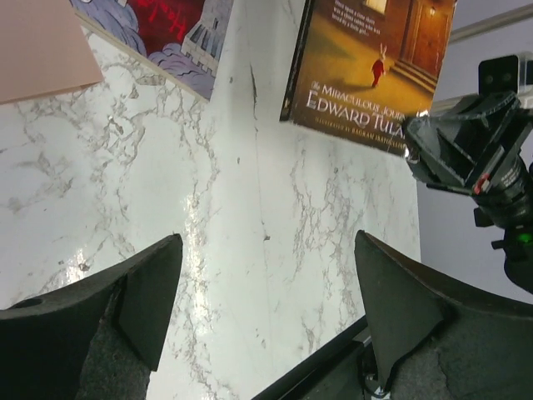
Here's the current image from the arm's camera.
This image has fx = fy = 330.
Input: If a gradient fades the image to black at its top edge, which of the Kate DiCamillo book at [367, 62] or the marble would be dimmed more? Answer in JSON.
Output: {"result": "the Kate DiCamillo book"}
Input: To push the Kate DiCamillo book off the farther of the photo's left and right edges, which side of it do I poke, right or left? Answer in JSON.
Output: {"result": "right"}
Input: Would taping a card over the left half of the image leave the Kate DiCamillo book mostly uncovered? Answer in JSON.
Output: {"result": "yes"}
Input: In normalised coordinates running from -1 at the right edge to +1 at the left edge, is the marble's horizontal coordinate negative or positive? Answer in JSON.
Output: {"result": "positive"}
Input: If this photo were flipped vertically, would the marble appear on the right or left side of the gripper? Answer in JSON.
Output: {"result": "left"}
